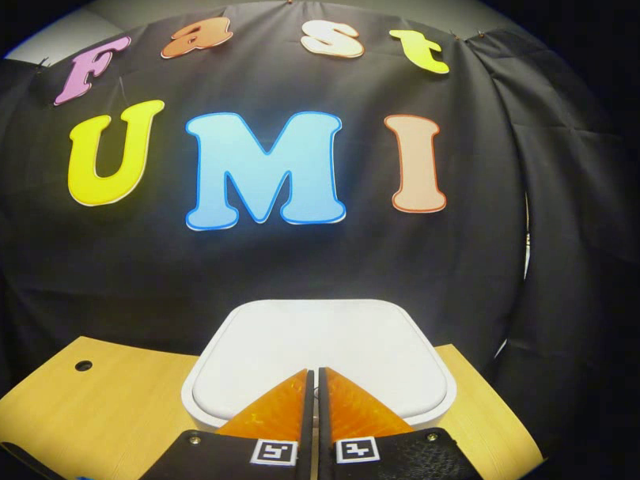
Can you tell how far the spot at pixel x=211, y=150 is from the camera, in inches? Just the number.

19.1

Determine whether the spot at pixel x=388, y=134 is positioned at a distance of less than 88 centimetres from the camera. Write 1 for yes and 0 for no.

1

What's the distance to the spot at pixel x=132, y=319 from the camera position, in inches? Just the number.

19.1

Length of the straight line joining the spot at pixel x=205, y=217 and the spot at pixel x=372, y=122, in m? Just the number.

0.465

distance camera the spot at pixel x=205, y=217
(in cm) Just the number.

50.0

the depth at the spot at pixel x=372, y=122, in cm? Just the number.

55.0

